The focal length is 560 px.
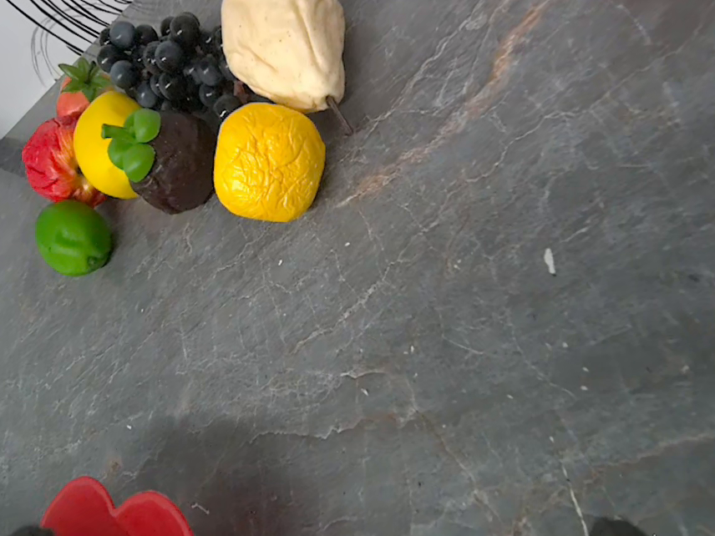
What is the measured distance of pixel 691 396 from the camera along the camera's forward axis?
0.547ft

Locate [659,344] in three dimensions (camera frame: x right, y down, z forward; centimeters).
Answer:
(8.9, 2.1, 17.5)

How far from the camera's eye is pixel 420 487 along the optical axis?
21.3 cm

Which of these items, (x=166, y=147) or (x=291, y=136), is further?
(x=166, y=147)

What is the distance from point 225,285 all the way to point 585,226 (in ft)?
0.661

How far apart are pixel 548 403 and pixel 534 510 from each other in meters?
0.031

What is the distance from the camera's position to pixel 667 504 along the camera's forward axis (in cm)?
16.5

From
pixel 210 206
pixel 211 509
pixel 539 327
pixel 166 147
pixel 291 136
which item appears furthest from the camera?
pixel 210 206

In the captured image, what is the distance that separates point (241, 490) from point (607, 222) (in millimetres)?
197

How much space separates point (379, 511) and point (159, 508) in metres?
0.088

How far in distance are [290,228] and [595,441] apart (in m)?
0.176

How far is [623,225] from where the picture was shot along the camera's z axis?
0.622 ft

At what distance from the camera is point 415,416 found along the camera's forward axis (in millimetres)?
221

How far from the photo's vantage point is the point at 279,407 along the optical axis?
0.270m

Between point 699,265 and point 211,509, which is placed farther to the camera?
point 211,509

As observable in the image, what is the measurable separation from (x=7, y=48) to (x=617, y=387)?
2.611 feet

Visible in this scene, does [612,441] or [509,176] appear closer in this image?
[612,441]

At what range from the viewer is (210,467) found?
291 millimetres

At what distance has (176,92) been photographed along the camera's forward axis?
0.358 m

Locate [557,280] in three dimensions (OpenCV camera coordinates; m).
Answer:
(0.068, 0.003, 0.199)

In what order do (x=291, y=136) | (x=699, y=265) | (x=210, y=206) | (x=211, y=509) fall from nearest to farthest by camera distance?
(x=699, y=265)
(x=291, y=136)
(x=211, y=509)
(x=210, y=206)

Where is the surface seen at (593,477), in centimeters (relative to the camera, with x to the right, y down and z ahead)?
(7.0, 5.8, 17.8)

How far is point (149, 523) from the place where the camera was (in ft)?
0.777
